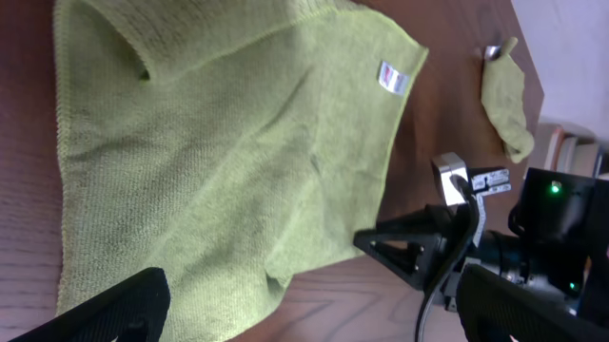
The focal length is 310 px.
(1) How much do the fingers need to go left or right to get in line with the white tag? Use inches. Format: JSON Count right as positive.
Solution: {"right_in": 3.4}
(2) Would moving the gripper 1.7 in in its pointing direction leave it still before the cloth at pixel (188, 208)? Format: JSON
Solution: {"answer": true}
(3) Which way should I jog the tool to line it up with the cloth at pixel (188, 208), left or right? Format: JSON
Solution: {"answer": "left"}
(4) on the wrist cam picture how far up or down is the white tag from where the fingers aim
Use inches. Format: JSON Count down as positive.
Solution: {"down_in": -0.7}
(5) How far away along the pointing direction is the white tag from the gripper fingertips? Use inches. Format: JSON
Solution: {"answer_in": 10.0}
